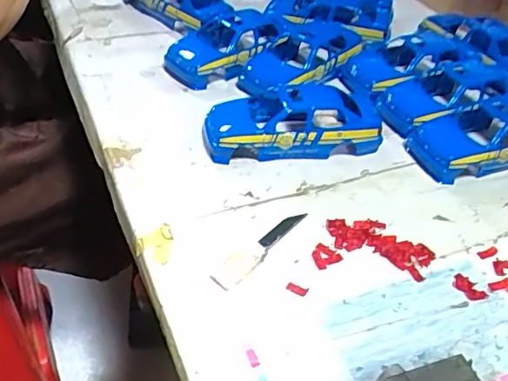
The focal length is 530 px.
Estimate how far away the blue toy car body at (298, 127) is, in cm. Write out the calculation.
Edge pixels: (203, 128), (380, 118)
Actual span ≈ 13.1 cm
Span in the image = √((380 - 203)² + (128 - 118)²) = 177 px
Distance = focal length × actual span / span in the image = 530 × 13.1 / 177 = 39.2 cm
